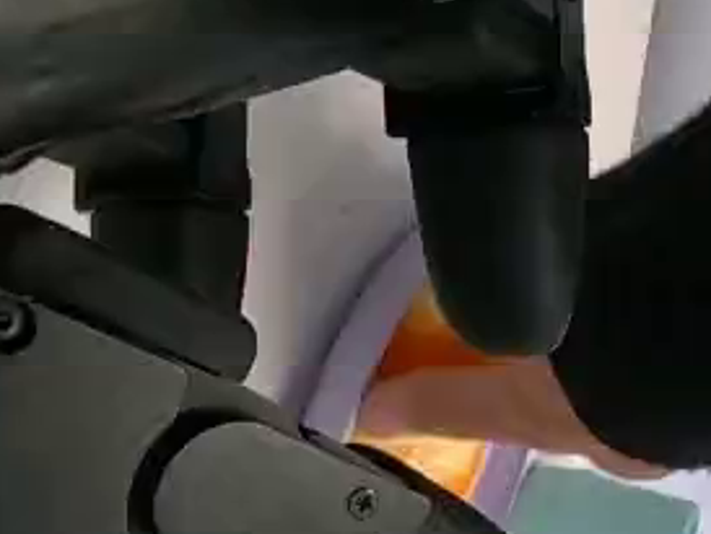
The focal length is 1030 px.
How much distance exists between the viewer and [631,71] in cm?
57.1

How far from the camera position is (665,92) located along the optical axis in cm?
61.1

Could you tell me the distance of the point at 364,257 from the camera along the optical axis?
34.5 centimetres

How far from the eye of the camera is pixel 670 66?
1.979 ft

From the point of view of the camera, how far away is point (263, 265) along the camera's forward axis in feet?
0.956

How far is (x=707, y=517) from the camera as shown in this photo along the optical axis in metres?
0.701

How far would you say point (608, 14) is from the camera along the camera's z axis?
0.507m

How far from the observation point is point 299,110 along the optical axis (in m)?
0.288

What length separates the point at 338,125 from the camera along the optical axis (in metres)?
0.307
